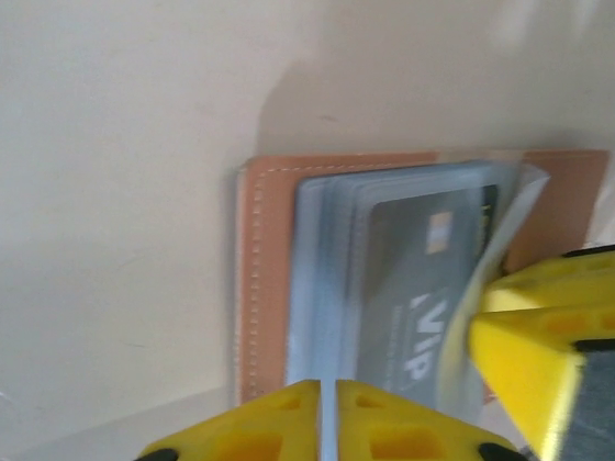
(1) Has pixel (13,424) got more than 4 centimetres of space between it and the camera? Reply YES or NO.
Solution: YES
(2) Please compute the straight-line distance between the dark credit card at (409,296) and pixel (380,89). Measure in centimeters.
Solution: roughly 5.3 centimetres
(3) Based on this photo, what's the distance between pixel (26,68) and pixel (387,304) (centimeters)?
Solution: My estimate is 8.6 centimetres.
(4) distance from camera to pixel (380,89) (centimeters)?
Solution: Depth: 10.7 centimetres.
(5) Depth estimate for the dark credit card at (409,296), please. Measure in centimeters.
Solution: Looks like 11.2 centimetres.
